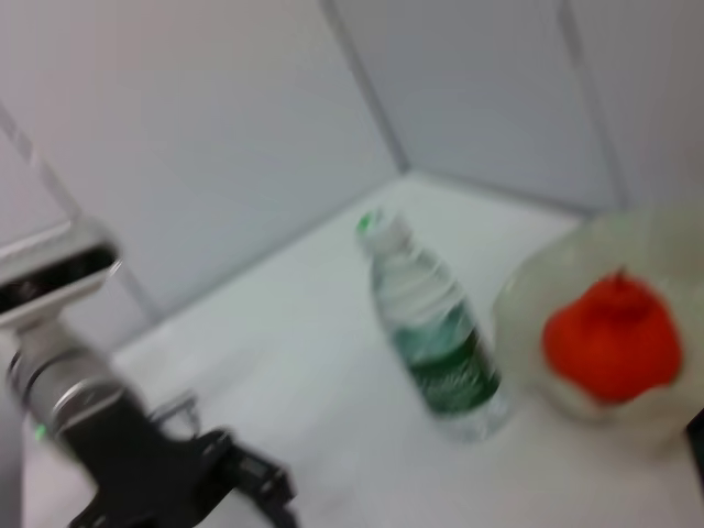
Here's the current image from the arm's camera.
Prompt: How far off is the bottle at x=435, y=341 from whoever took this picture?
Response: about 16.8 inches

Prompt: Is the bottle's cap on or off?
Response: The cap is on.

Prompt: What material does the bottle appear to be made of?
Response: Clear plastic

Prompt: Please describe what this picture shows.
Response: A blurry view of a white tabletop shows a clear bottle with a green label, a pale bowl holding a bright orange-red object, and part of a robotic device on the left.

